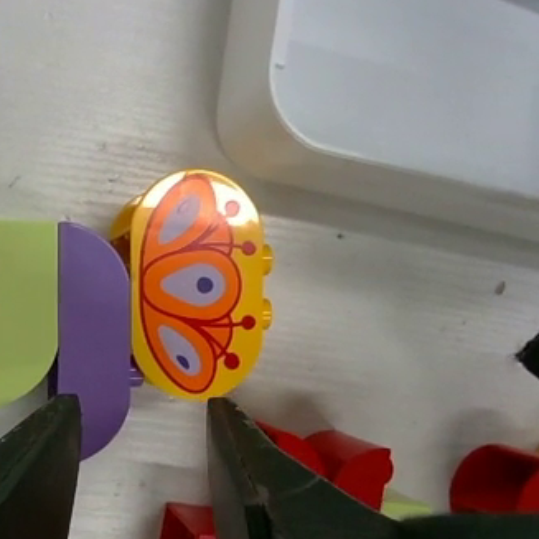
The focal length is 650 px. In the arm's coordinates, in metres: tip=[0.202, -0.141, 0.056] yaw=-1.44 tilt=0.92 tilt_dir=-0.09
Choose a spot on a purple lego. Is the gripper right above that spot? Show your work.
Purple lego: at (91, 370)
Spot straight below the gripper: (131, 400)
Offset right in the image: about -0.010 m
Offset up in the image: about 0.008 m
Image right, in the arm's axes = (cos(yaw), sin(yaw)) = (cos(-1.44), sin(-1.44)) = (0.130, -0.991)
Image up, in the arm's axes = (-sin(yaw), cos(yaw)) = (0.991, 0.130)
Move = offset right * image right + offset up * image up = -0.010 * (0.130, -0.991) + 0.008 * (0.991, 0.130) = (0.007, 0.011) m
Target = tip + move = (0.202, -0.141) + (0.007, 0.011) = (0.209, -0.130) m
Distance to move = sqrt(0.007^2 + 0.011^2) = 0.013 m
Lined up (within 0.02 m)? 0.013 < 0.02, so yes
